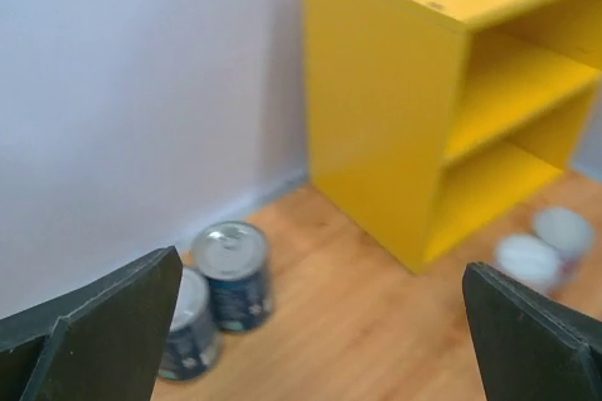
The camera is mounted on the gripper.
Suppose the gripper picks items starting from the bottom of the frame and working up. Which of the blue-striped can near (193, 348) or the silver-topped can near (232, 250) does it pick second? The silver-topped can
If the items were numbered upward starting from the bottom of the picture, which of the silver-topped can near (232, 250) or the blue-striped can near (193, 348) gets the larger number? The silver-topped can
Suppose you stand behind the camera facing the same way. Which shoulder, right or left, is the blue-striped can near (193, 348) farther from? Right
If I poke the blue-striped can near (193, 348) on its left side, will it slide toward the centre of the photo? Yes
